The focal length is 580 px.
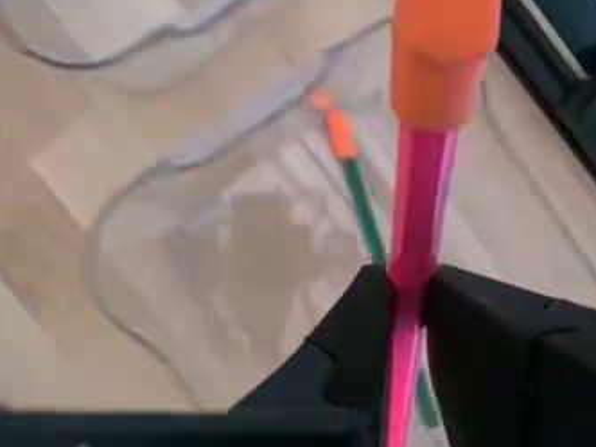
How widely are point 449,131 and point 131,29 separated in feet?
0.931

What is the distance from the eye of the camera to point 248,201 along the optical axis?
0.319 m

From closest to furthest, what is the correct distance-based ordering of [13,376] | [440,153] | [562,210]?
1. [440,153]
2. [13,376]
3. [562,210]

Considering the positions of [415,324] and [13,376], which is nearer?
[415,324]

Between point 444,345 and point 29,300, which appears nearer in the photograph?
point 444,345

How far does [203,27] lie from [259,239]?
0.119 meters

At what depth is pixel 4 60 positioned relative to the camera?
0.308 meters

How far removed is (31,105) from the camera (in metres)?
0.309

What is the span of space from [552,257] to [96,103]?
0.270m

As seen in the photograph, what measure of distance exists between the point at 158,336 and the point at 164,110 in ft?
0.394

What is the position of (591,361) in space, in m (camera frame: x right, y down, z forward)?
(0.026, 0.012, 0.050)

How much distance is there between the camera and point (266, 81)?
12.59 inches

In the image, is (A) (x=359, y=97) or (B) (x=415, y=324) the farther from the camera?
(A) (x=359, y=97)

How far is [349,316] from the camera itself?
0.280 feet

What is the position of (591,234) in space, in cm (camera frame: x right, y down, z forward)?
(17.6, 0.6, 33.5)

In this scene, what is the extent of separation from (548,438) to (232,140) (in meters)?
0.277

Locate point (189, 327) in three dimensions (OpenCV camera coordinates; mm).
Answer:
(-57, 55, 316)

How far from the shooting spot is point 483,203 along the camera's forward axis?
12.98 inches

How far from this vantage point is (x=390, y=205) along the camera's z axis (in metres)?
0.325

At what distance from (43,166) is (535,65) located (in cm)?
27.6

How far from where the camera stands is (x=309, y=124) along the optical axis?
0.322 m

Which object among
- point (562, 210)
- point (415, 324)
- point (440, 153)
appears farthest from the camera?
point (562, 210)

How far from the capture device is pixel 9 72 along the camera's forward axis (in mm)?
308
